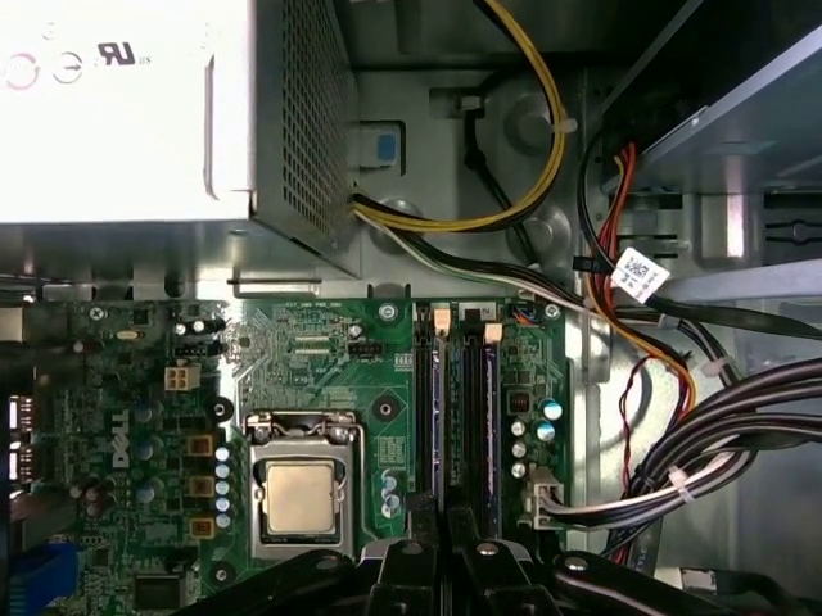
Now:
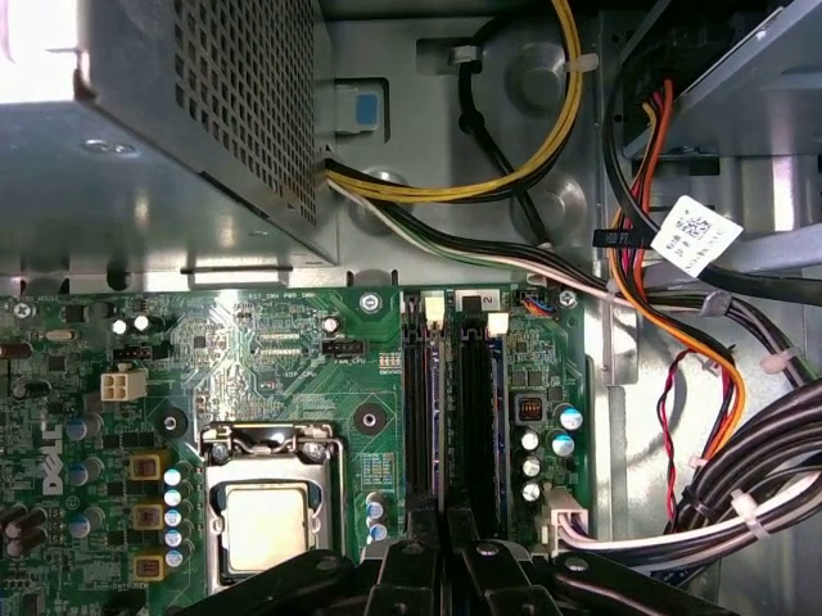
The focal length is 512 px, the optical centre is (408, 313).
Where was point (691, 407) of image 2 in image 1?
[656, 401]
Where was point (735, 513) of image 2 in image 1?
[671, 484]
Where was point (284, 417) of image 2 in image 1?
[314, 406]
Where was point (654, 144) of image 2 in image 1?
[621, 191]
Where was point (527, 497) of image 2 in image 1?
[515, 474]
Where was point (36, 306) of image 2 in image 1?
[108, 310]
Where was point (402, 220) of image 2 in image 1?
[416, 244]
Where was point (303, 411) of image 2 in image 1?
[331, 401]
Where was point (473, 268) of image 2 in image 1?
[474, 284]
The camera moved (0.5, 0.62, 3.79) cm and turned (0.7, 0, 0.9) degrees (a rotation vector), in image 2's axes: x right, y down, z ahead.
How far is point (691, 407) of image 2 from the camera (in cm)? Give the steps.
Match in image 1: (656, 401)
Lens distortion: small
Corrected for the turn = (656, 401) rotated by (-0.7, 0, -0.9) degrees = (658, 404)
Shift in x = 658 - 691 = -33 px
Pixels from centre = 658 - 408 = 250 px
Depth = (focal length * move right - pixels from centre * move ahead) / shift = (512 * 0.5 - 250 * 3.79) / (-33) = (256 - 947.5) / (-33) = -691.5 / (-33) = 21.0 cm
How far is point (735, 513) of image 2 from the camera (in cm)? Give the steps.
Match in image 1: (671, 484)
Lens distortion: small
Corrected for the turn = (671, 484) rotated by (-0.7, 0, -0.9) degrees = (675, 487)
Shift in x = 675 - 735 = -60 px
Pixels from centre = 675 - 408 = 267 px
Depth = (focal length * move right - pixels from centre * move ahead) / shift = (512 * 0.5 - 267 * 3.79) / (-60) = (256 - 1011.93) / (-60) = -755.93 / (-60) = 12.6 cm
